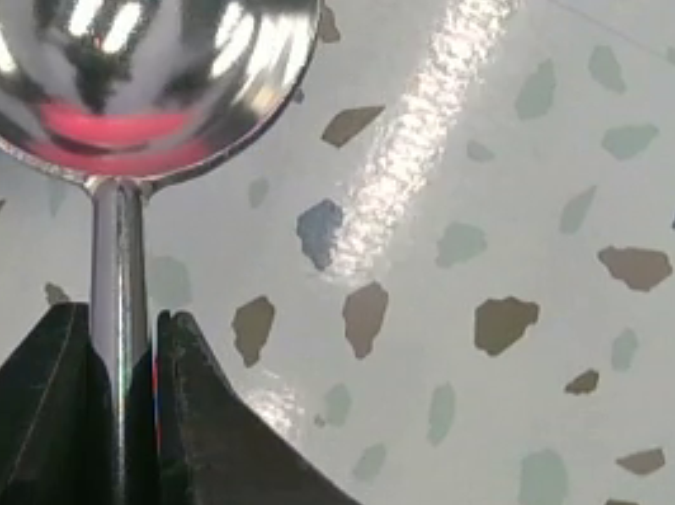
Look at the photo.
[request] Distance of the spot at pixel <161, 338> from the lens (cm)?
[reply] I'd estimate 13.4 cm.
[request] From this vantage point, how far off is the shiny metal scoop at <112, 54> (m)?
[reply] Roughly 0.129 m.
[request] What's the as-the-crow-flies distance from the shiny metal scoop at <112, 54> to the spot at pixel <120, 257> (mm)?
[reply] About 27 mm, straight-line.
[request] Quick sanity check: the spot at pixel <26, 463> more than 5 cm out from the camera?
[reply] Yep.
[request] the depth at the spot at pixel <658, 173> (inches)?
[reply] Close to 11.4 in.
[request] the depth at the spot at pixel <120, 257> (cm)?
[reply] The camera is 12.9 cm from the spot at pixel <120, 257>.
